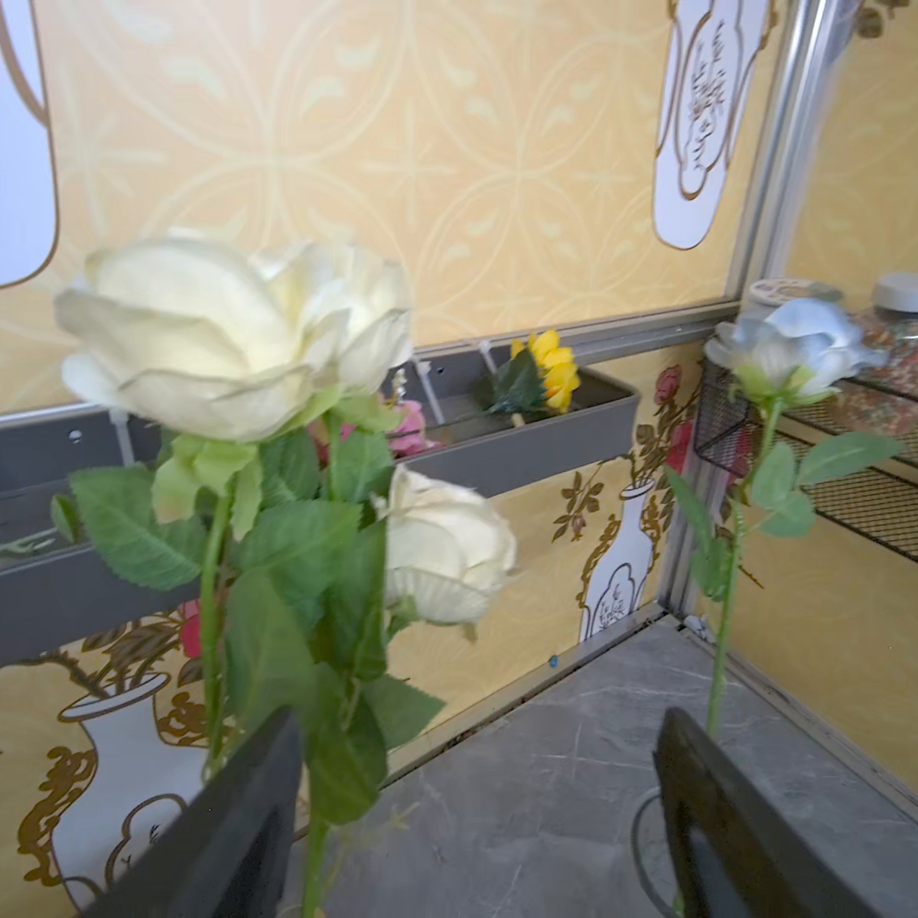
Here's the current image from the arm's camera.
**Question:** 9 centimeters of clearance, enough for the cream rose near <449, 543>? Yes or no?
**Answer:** yes

